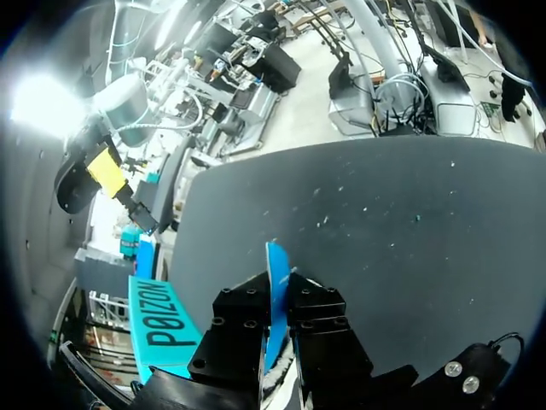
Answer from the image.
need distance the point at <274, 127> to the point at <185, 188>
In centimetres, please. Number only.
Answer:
186.2
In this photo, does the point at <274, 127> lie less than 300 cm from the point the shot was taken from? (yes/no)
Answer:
Yes
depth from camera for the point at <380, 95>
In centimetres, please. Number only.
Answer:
59.7
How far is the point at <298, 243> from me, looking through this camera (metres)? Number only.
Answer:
0.205
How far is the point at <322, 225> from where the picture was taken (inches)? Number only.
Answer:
7.5
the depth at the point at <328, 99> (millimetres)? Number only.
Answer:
1282
